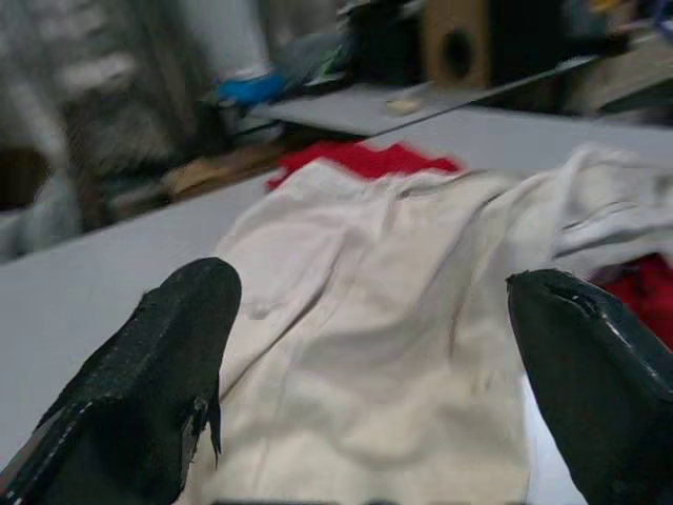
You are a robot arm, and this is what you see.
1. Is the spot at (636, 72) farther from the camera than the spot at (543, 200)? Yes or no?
Yes
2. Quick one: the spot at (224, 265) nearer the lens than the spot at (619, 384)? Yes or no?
No
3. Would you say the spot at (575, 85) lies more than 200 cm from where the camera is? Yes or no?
No
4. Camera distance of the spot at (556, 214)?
33.2 cm
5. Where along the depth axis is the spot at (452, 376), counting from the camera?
27.6 cm
